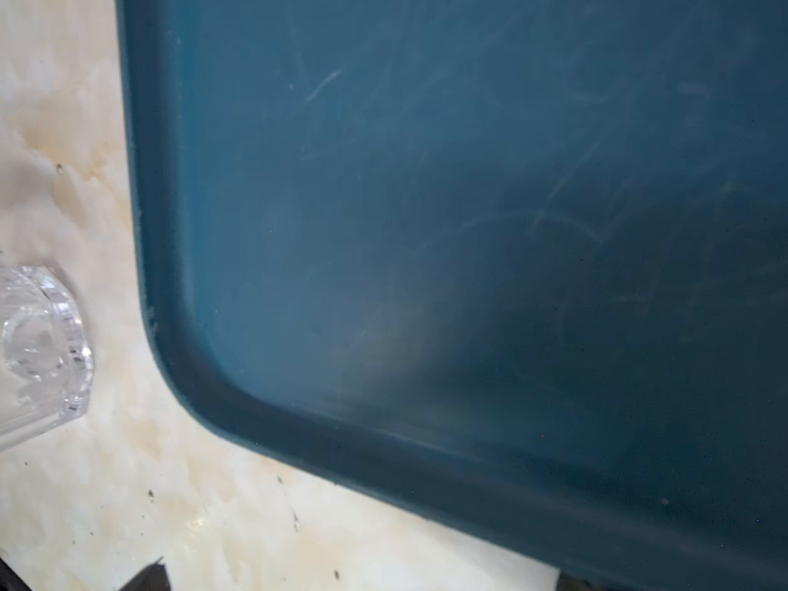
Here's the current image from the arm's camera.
**Keeping the gripper fixed, does the dark teal tray at (565, 245) need to slide rightward to come in line with it?
1. Yes
2. No**
2. No

**If the gripper were moved 3 cm forward, would its fingertips pass beyond the dark teal tray at (565, 245)?
1. No
2. Yes**
2. Yes

